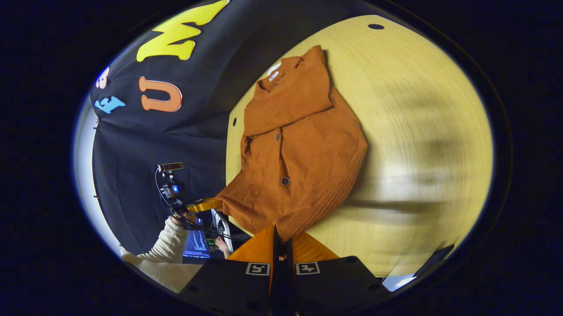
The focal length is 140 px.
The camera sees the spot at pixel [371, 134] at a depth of 18.0 cm.
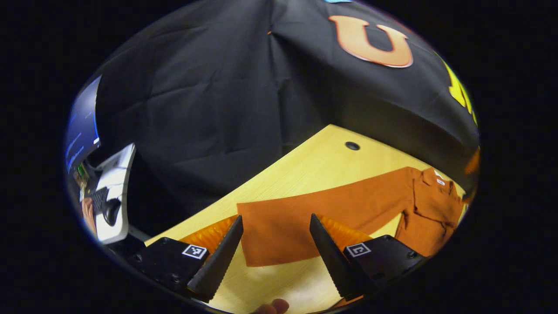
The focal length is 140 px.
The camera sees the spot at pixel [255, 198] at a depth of 24.4 cm.
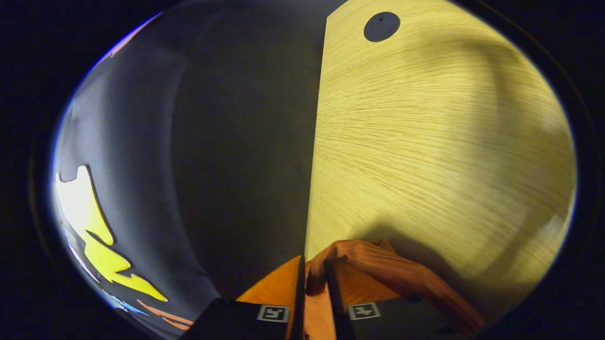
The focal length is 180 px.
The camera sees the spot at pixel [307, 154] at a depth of 29.3 cm.
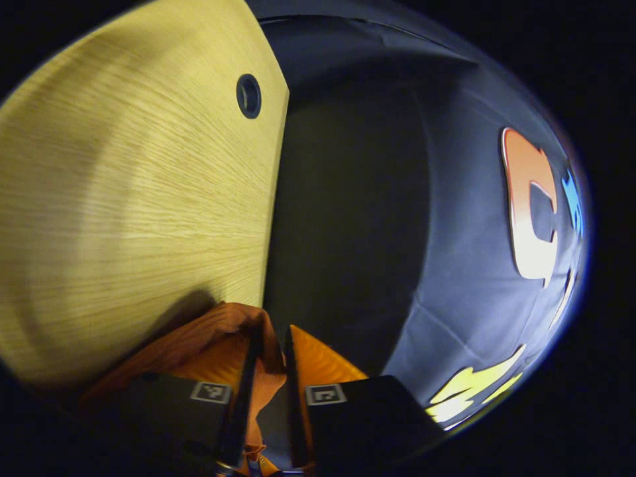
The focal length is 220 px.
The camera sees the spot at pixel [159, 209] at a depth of 7.4 cm.
